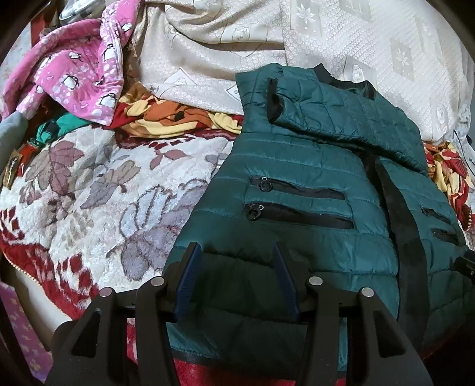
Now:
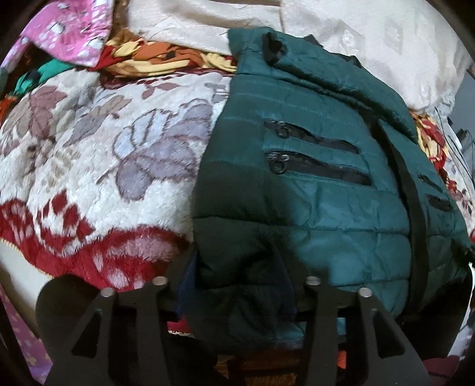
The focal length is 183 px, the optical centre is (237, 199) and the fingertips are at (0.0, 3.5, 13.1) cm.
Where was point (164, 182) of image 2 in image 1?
[156, 272]
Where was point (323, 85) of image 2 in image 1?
[321, 137]
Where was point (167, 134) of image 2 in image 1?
[163, 222]
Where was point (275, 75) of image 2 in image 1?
[275, 131]
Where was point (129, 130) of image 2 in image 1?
[134, 208]
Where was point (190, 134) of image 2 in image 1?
[181, 225]
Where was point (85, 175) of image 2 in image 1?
[96, 246]
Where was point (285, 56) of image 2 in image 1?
[282, 114]
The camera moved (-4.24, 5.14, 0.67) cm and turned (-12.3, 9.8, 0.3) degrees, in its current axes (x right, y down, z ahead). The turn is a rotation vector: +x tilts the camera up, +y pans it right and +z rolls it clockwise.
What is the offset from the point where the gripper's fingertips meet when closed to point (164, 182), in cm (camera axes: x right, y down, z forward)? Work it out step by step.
Match in image 1: (156, 272)
Lens distortion: too large to triangulate
Estimated depth ≈ 14.7 cm
Right of the camera ≈ -6.3 cm
Down from the camera ≈ -1.5 cm
Offset = (right, down, depth) - fingertips = (-6.3, -1.5, 14.7) - (0.0, 3.5, 13.1) = (-6.3, -5.0, 1.6) cm
Would closing now pinch that exact spot? no
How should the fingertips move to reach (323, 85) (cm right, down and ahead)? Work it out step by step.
Match in image 1: (321, 137)
Lens distortion: too large to triangulate
Estimated depth ≈ 22.3 cm
Right of the camera ≈ 13.5 cm
Down from the camera ≈ -17.9 cm
Offset = (right, down, depth) - fingertips = (13.5, -17.9, 22.3) - (0.0, 3.5, 13.1) = (13.5, -21.4, 9.2) cm
Would closing now pinch that exact spot? no
